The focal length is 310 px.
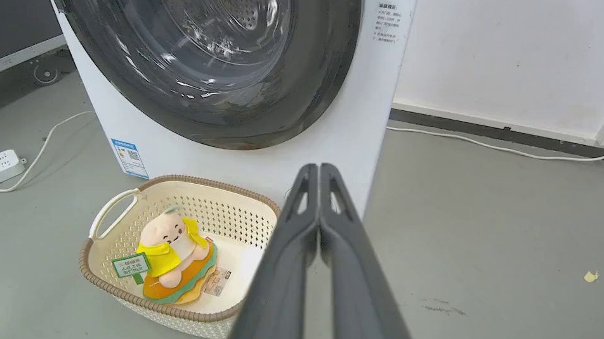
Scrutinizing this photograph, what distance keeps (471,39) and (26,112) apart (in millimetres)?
1468

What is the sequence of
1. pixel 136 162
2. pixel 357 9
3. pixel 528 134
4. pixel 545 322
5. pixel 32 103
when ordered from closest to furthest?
pixel 357 9 → pixel 545 322 → pixel 136 162 → pixel 528 134 → pixel 32 103

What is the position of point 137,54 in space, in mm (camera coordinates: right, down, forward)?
(-283, -198, 530)

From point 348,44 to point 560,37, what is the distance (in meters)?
0.760

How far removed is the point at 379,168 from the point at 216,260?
50.2 centimetres

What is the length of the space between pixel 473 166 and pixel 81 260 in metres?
0.957

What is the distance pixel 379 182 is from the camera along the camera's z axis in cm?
84.6

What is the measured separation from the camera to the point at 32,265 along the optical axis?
64.7 centimetres

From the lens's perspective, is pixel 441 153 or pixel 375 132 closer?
pixel 375 132

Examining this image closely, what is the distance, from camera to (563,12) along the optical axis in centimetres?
72.6

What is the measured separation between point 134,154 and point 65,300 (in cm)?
32.0

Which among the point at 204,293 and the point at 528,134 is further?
the point at 528,134

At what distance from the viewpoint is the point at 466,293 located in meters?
0.622

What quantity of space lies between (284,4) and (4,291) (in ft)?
2.461

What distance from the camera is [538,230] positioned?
2.409ft

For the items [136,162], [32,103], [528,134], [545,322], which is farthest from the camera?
[32,103]

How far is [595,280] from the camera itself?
0.636 metres

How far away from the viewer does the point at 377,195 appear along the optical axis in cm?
81.4

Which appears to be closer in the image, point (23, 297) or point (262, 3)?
point (262, 3)

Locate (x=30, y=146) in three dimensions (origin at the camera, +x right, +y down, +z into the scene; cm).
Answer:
(-82.3, -7.1, 94.0)

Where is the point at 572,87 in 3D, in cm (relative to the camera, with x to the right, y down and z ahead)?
(76.3, -23.2, 82.7)

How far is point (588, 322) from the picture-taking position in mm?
573

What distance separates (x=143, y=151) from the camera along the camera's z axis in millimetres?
715
